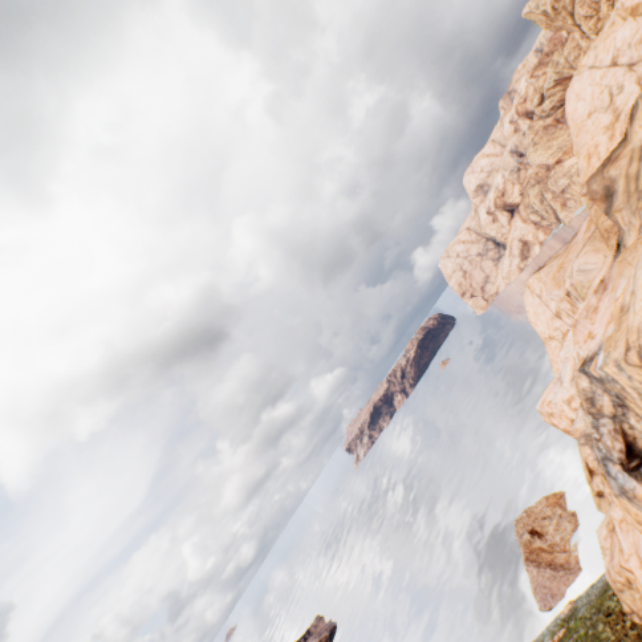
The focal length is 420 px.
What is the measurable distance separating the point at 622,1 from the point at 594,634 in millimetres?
47336

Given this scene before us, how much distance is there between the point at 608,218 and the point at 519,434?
188 ft

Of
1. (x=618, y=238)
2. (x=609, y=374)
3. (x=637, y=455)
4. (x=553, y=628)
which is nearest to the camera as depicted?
(x=609, y=374)

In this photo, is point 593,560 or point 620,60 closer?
point 620,60

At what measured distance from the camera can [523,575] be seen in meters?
49.5

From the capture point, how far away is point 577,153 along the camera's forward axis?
33.3 m

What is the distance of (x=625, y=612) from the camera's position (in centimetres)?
3112

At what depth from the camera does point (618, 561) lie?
2806 centimetres

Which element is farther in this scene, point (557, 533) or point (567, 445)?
point (567, 445)

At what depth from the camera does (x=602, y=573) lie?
38.9 meters

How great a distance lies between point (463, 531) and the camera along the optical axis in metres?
70.5

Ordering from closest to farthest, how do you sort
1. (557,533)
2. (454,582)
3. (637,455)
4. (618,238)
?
(637,455) < (618,238) < (557,533) < (454,582)

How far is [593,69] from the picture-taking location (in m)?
32.2

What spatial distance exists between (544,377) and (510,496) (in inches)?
1003

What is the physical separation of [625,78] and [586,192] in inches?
423

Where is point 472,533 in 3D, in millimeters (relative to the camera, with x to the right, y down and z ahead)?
(24544, 33695, 67031)

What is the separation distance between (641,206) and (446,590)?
64.0m

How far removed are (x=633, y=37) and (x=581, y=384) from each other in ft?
93.7

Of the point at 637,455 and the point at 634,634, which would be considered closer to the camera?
the point at 637,455

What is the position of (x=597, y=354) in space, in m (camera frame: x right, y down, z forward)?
(9.61, 1.15, 14.19)

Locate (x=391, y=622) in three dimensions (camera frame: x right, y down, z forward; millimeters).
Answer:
(12911, 52623, 74883)

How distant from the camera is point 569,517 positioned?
47346mm

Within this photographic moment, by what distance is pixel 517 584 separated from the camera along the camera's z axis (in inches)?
1945
